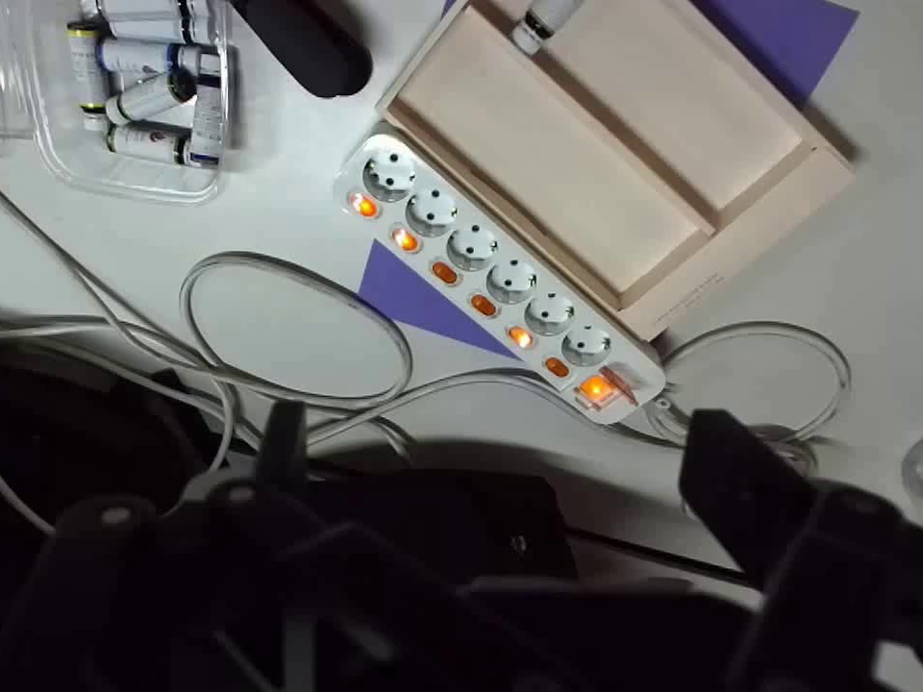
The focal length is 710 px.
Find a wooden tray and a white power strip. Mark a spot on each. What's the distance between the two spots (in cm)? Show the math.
Wooden tray: pixel (626, 142), depth ≈ 52.0 cm
White power strip: pixel (408, 205), depth ≈ 54.1 cm
Difference across the image ≈ 16.5 cm
Depth difference = 54.1 - 52.0 = 2.1 cm
Distance = √(difference across the image² + depth difference²) = √(16.5² + 2.1²) = 16.6 cm
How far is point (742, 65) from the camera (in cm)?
47.3
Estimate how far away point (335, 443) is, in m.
0.727
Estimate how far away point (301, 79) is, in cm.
49.8
